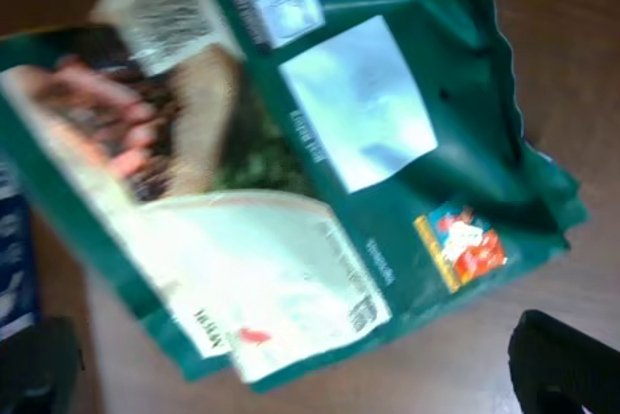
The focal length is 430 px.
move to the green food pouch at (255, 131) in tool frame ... 0.019 meters left, 0.017 meters up, 0.090 meters forward
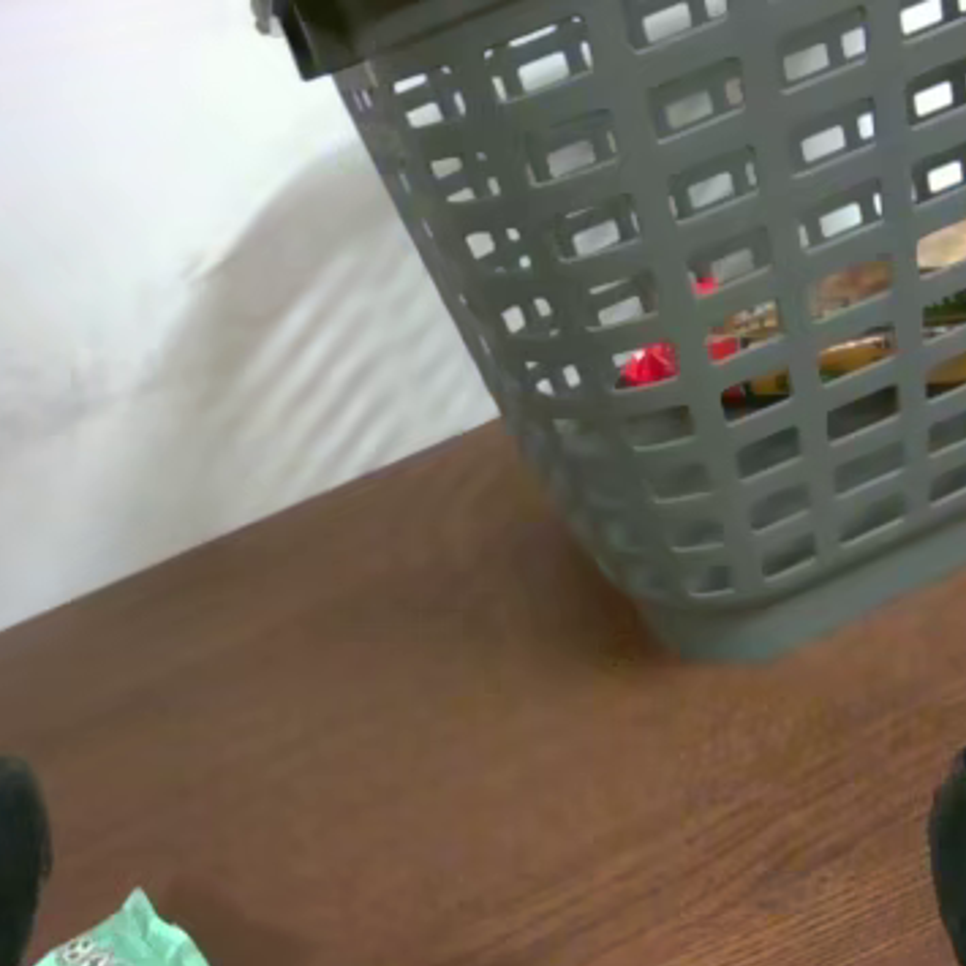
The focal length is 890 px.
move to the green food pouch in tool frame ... 0.133 meters left, 0.207 meters down, 0.138 meters forward
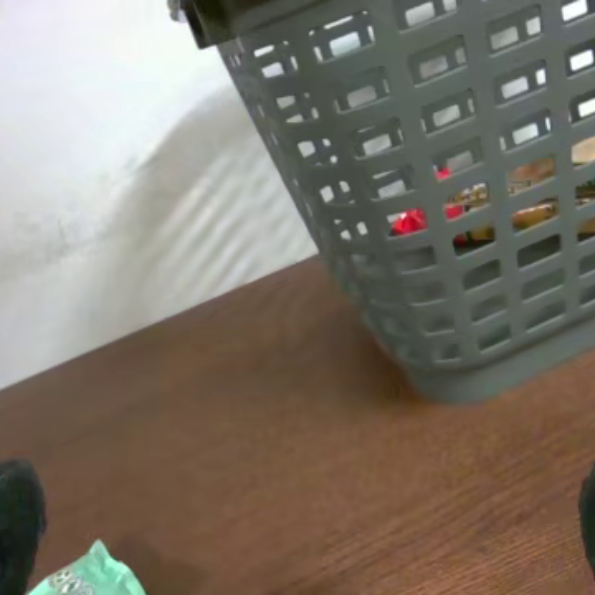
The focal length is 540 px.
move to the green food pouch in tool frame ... 0.124 meters left, 0.199 meters down, 0.131 meters forward
